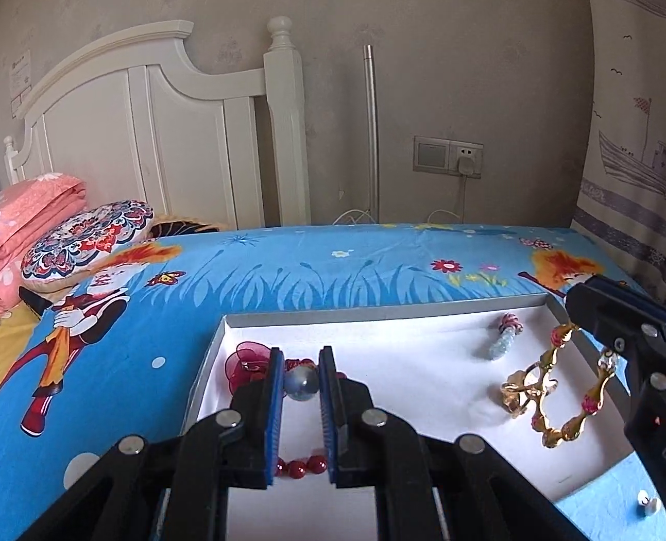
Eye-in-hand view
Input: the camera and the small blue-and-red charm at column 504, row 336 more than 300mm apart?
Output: no
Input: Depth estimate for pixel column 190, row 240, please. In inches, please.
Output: 16.5in
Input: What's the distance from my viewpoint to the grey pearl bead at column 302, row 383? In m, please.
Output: 0.117m
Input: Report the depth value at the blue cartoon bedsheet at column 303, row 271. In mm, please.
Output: 357mm
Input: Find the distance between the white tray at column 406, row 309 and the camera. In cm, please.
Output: 24.6cm
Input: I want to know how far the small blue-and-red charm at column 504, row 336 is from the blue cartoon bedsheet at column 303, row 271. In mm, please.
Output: 222mm
